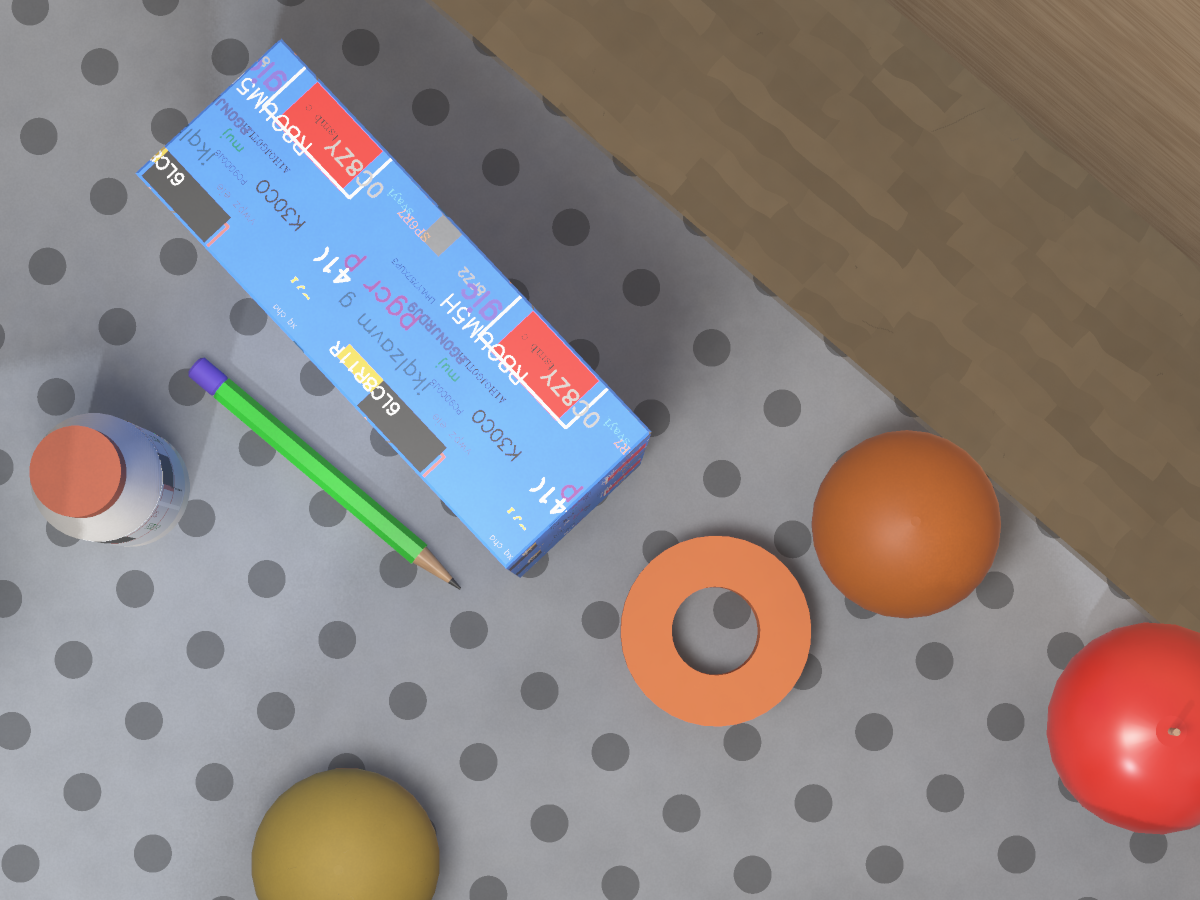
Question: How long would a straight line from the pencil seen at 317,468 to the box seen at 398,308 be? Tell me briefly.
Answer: Around 0.204m.

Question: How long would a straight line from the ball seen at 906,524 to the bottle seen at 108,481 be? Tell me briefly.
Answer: Around 0.274m.

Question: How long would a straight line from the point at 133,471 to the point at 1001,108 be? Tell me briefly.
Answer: Around 0.896m.

